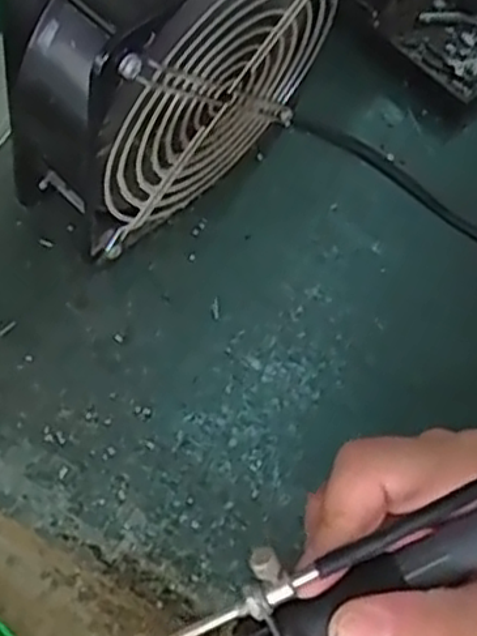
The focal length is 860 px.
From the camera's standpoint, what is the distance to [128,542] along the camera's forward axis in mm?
343

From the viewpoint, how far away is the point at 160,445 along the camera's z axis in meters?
0.362

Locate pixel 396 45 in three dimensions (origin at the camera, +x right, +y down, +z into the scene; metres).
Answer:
(0.082, -0.142, 0.444)

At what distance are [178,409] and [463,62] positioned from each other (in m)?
0.241

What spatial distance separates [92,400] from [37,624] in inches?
3.55

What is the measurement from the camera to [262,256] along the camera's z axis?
1.339 feet

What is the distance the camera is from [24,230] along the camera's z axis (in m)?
0.384

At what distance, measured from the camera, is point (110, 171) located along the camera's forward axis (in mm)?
322

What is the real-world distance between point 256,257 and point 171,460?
0.105 m

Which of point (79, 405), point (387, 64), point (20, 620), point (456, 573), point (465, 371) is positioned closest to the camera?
point (456, 573)

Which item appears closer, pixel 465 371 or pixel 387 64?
pixel 465 371

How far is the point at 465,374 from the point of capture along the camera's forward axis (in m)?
0.402

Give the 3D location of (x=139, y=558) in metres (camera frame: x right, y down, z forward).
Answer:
(-0.039, 0.094, 0.342)

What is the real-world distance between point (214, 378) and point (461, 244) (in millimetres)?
143

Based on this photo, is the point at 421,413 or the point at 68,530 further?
the point at 421,413

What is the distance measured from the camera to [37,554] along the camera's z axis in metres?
0.329

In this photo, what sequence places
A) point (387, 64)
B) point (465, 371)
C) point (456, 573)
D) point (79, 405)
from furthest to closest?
point (387, 64) > point (465, 371) > point (79, 405) > point (456, 573)

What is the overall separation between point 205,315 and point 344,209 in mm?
91

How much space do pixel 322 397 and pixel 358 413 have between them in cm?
1.7

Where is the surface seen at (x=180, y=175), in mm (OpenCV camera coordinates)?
(-25, -63, 372)

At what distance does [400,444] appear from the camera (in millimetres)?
267

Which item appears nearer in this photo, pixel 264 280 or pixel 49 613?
pixel 49 613

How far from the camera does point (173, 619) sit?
33.0 cm
